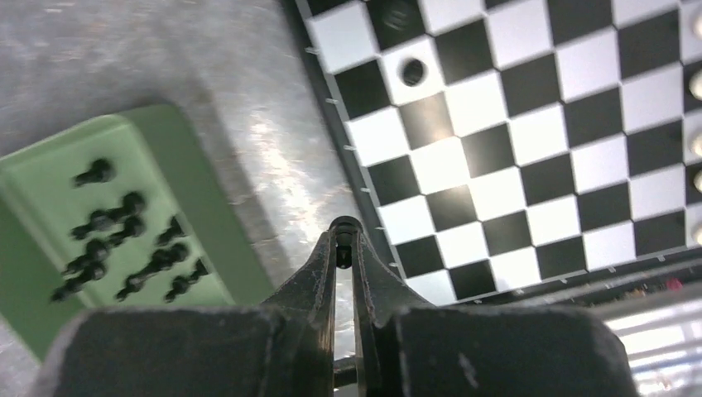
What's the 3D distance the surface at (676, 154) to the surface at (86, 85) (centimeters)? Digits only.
39.5

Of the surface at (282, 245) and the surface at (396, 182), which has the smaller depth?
surface at (396, 182)

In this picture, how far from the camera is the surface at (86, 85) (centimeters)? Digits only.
25.0

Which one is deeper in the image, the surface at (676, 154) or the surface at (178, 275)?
surface at (178, 275)

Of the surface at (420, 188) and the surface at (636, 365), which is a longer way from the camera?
surface at (636, 365)

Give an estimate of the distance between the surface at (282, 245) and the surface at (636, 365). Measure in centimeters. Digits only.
32.1

